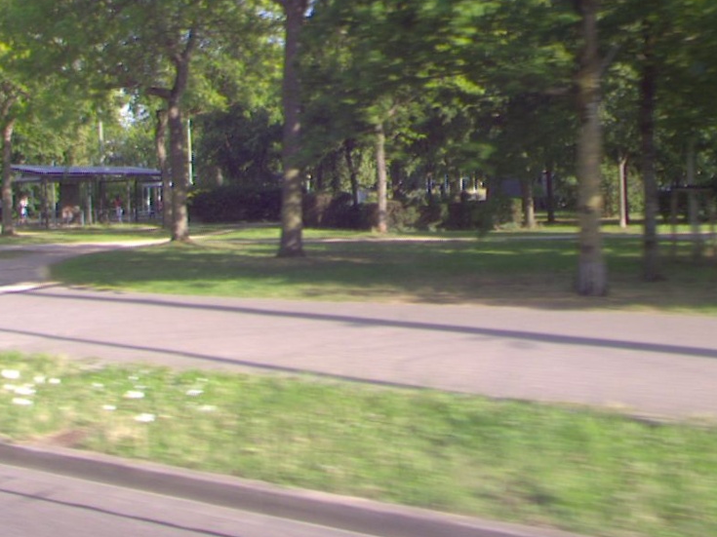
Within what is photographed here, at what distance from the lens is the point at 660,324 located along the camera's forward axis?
9.21 metres

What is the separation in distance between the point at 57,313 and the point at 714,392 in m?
8.01

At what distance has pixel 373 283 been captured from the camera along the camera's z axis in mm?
14239

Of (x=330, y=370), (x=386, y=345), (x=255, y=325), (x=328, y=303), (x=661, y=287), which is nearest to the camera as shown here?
(x=330, y=370)

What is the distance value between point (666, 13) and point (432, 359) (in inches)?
257

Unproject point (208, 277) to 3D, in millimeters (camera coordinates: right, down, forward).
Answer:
(-2427, 135, 15434)

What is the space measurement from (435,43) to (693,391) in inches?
256

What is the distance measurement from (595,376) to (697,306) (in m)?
4.34

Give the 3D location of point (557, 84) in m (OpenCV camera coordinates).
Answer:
(2.44, -2.19, 11.74)

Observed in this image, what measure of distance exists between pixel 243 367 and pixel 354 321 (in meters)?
2.34

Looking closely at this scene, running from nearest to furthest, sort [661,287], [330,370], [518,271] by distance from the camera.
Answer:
1. [330,370]
2. [661,287]
3. [518,271]

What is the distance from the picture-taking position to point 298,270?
56.3 feet

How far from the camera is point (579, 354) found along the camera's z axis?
7.93 metres

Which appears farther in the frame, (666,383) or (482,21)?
(482,21)

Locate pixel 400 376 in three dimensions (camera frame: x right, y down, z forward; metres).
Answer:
(0.32, 0.78, 7.28)

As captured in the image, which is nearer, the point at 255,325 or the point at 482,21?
the point at 255,325

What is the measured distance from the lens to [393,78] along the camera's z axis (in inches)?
482

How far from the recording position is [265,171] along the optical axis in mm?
66970

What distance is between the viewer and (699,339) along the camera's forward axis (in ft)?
27.5

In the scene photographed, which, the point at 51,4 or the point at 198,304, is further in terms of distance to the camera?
the point at 51,4

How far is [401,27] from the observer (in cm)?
1338

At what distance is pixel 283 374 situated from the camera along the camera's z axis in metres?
7.49

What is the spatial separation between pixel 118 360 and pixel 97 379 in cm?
66
